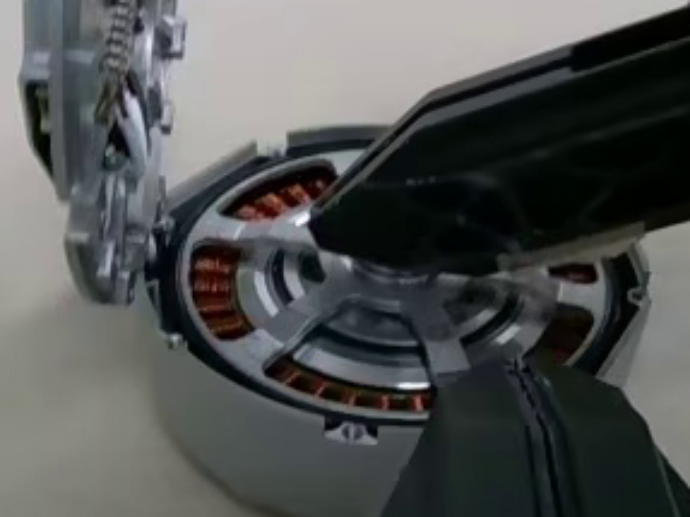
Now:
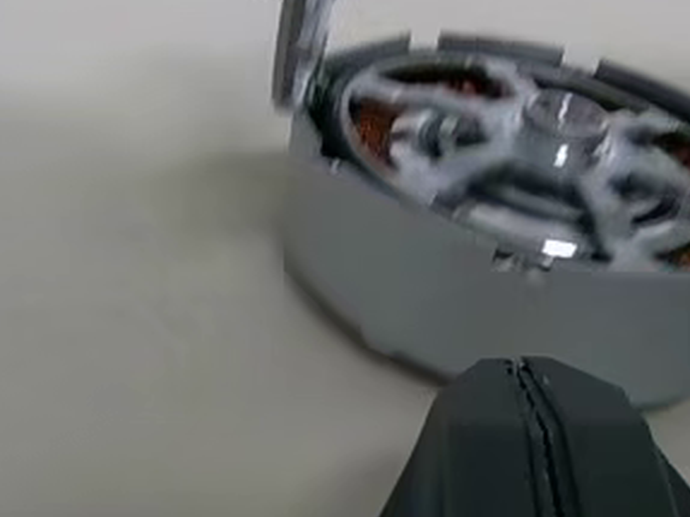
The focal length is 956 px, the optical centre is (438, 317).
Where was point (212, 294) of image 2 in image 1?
[81, 465]
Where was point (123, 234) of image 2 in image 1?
out of view
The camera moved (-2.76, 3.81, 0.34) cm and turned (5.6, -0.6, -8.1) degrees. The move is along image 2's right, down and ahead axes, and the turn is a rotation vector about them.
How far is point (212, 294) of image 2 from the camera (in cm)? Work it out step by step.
Same point in image 1: (81, 465)
Lens distortion: small
Corrected for the turn = (81, 465) rotated by (-5.6, 0.6, 8.1) degrees = (62, 509)
Parallax in y = 509 - 294 = 215 px
Pixels from centre = 509 - 317 = 192 px
Depth = (focal length * move down - pixels from centre * move ahead) / parallax = (956 * 3.81 - 192 * 0.34) / 215 = (3642.36 - 65.28) / 215 = 3577.08 / 215 = 16.6 cm
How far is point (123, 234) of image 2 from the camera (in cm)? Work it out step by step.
Same point in image 1: out of view, so can't triangulate
Depth ≈ 17.1 cm
